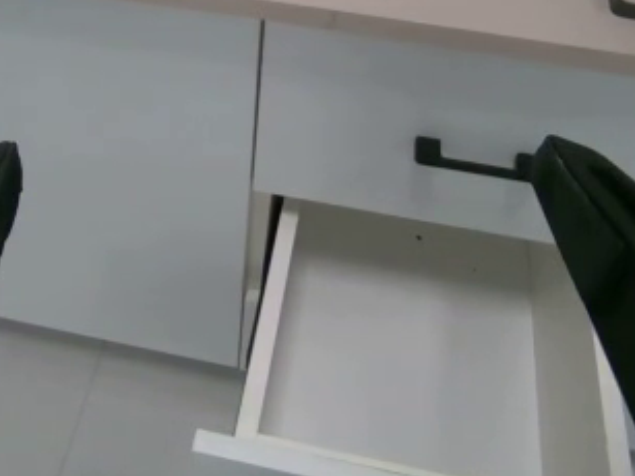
pixel 133,44 depth (inches): 19.3
range to pixel 73,280 (inches): 31.5
front-most of pixel 137,460, pixel 170,224: pixel 170,224
pixel 449,139 camera distance (inches): 21.0
viewer distance to pixel 491,48 (inches): 17.4
pixel 50,470 depth estimate (inches): 36.1
pixel 50,470 → pixel 73,280 length (inches): 12.1
